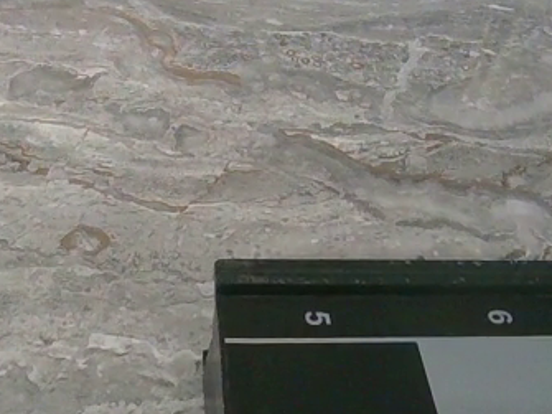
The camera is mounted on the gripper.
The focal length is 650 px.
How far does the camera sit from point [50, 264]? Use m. ~0.182 m
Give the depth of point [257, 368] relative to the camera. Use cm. ~12.6 cm
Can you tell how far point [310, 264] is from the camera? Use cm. ~14.3 cm
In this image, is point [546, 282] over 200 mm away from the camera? no
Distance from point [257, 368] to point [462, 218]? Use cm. ~11.8 cm
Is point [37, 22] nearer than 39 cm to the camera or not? yes
